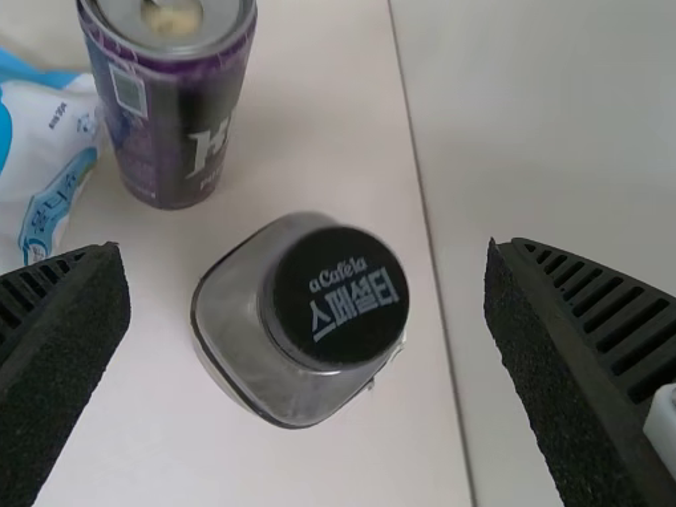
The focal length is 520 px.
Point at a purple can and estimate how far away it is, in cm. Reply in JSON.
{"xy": [166, 7], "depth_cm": 16.2}
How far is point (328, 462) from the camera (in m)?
0.283
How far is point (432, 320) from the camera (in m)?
0.325
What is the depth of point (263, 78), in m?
0.338
